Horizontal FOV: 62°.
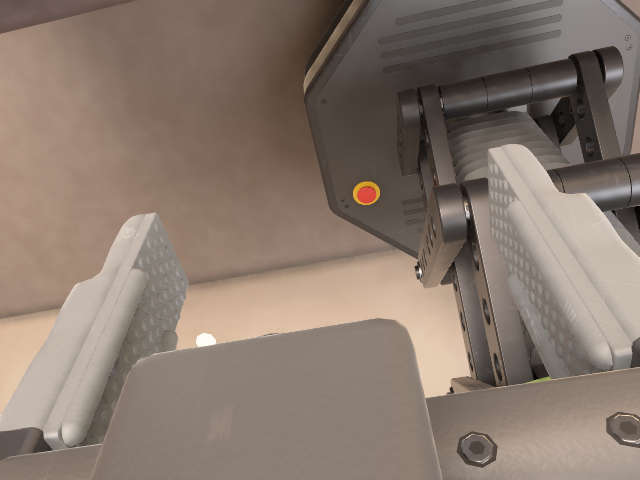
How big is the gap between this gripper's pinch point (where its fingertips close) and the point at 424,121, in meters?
0.522

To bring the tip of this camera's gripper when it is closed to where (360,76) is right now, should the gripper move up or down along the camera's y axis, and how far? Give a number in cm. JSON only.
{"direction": "up", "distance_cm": 24.5}

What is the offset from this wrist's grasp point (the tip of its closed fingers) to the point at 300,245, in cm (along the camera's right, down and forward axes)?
(-5.0, 1.9, 114.2)

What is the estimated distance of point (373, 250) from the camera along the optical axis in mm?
1312

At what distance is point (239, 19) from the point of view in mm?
994

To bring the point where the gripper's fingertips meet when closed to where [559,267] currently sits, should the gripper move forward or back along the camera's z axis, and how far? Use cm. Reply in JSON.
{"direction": "back", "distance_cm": 5.6}

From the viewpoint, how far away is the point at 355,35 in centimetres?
77.9

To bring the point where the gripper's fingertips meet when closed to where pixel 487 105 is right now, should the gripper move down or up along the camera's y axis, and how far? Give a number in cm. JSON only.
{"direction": "up", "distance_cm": 15.6}

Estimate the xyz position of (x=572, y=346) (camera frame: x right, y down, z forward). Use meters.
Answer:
(0.049, 0.021, 0.103)

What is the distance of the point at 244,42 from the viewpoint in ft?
3.341

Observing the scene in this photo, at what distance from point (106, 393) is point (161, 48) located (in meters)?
1.030

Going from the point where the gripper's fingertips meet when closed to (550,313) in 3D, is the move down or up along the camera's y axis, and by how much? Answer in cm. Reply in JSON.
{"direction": "down", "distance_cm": 2.1}

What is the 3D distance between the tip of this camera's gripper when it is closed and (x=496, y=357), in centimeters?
35.3

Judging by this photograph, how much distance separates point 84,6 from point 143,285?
25.0cm

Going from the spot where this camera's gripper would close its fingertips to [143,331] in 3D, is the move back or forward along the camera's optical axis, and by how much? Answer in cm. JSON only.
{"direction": "back", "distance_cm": 2.5}

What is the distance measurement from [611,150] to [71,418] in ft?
2.108

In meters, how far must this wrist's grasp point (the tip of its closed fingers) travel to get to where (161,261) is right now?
0.049

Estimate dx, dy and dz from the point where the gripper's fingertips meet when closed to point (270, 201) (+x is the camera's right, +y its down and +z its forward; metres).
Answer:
(-0.116, -0.083, 1.068)

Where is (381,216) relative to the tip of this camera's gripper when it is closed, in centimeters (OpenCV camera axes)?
(11.0, -3.7, 80.4)

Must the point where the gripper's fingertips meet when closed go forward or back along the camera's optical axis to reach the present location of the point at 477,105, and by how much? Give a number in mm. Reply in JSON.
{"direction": "forward", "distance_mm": 480}
